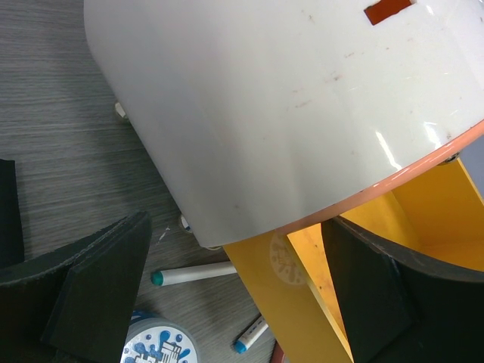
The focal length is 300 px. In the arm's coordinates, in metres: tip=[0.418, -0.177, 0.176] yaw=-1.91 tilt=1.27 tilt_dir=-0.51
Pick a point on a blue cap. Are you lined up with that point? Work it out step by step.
Blue cap: pixel (239, 347)
Going straight down, the gripper lands at: (236, 219)
Offset right in the picture ≈ 0.089 m
Offset up in the picture ≈ -0.086 m
Picture right, in the arm's axes = (cos(yaw), sin(yaw)) = (cos(-1.91), sin(-1.91)) = (-0.333, -0.943)
Picture up, in the arm's axes = (-sin(yaw), cos(yaw)) = (0.943, -0.333)
Move = offset right · picture right + offset up · picture up = 0.089 · (-0.333, -0.943) + (-0.086) · (0.943, -0.333) = (-0.111, -0.055) m
New position = tip + move = (0.418, -0.177) + (-0.111, -0.055) = (0.307, -0.232) m
Distance to move = √((-0.111)² + (-0.055)²) = 0.124 m
Lined up (within 0.02 m)? 0.124 ≥ 0.02, so no
